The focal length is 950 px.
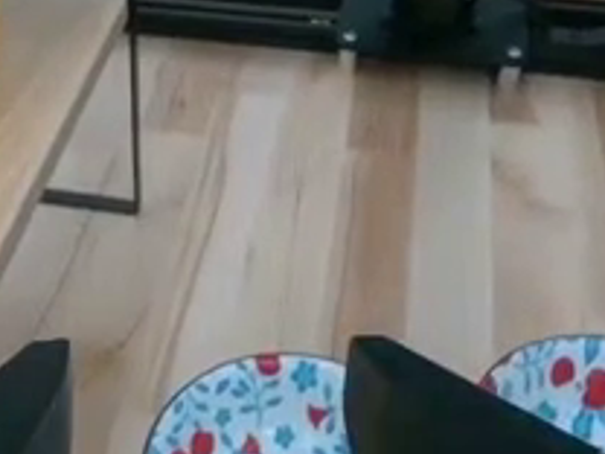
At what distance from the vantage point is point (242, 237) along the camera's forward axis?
1.781 ft

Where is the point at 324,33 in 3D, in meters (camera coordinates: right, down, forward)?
(0.012, -0.136, 0.675)

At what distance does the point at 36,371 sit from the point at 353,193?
0.490 meters

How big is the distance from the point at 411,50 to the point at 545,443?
1.959 ft

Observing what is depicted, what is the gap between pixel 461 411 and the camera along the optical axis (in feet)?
0.289

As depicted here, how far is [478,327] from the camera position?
0.508 m

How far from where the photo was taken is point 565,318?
1.701 feet

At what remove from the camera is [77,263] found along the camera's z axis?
20.35 inches

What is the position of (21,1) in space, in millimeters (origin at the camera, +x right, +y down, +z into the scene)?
(-136, -110, 440)

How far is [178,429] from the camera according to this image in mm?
393

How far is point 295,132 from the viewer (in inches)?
24.23

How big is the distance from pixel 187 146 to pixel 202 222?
71mm

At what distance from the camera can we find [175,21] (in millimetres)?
682

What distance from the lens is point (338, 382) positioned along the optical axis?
0.414 m

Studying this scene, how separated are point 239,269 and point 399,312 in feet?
0.290

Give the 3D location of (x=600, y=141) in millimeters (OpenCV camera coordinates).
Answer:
(180, -54, 627)

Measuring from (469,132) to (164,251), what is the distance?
0.219 m
